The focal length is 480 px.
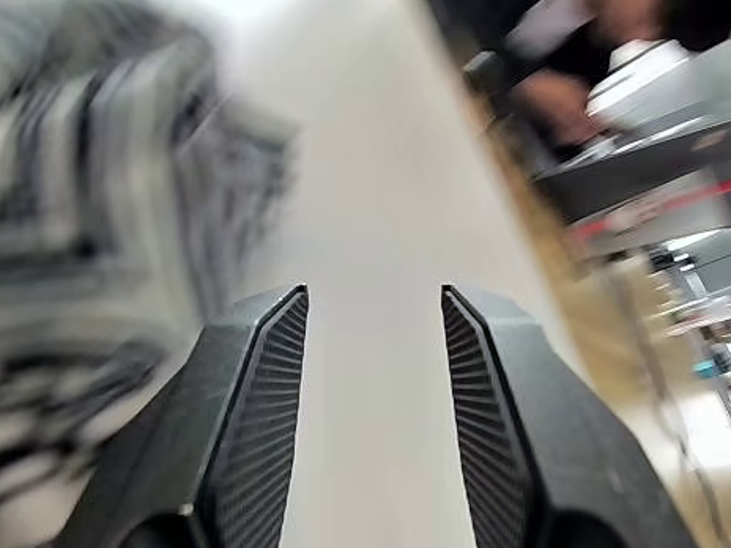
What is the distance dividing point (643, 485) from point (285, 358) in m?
0.057

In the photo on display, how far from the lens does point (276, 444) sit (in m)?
0.079

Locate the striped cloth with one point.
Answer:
(24, 222)

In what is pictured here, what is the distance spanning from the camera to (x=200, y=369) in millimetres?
70

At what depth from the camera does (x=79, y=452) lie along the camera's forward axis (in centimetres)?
10.3

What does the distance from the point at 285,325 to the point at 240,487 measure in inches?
1.21

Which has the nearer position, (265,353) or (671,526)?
(671,526)

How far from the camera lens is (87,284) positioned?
0.387 feet

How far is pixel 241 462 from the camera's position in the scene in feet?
0.208

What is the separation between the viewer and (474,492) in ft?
0.246

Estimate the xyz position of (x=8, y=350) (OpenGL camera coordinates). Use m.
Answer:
(-0.073, -0.016, -0.101)

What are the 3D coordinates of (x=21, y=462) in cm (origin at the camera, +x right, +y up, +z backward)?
(-6.7, -3.7, -9.5)

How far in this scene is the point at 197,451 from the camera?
5.8 centimetres

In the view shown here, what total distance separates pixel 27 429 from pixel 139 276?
0.043 metres

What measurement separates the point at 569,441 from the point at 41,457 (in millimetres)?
99

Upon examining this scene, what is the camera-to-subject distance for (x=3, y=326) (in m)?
0.102
